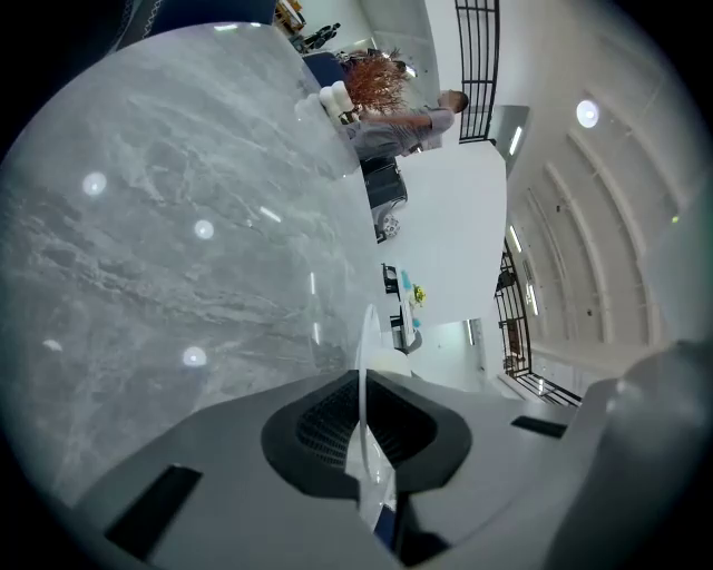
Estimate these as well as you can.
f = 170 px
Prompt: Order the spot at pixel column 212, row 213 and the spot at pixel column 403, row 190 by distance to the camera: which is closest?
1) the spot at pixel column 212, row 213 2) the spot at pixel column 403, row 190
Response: 1)

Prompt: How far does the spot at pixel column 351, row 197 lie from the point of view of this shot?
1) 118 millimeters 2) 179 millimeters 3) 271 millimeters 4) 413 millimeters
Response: 4)

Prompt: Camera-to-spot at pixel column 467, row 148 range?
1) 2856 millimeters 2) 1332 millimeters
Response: 1)

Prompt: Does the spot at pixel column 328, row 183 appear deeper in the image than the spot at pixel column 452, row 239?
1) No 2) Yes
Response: 1)

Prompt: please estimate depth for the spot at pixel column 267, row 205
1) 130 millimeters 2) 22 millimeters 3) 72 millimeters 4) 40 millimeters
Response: 1)

